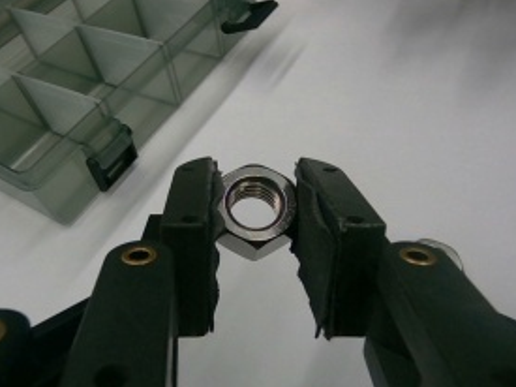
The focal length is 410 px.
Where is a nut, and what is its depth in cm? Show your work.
Pixel: (252, 183)
Edge pixels: (257, 166), (257, 260)
Apparent span = 260 - 166 = 94 px
True span: about 2.5 cm
Distance from the camera = focal length * true span / apparent span = 410 * 2.5 / 94 = 10.9 cm
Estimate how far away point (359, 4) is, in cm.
28.0
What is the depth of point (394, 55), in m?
0.243
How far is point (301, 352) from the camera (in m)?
0.149
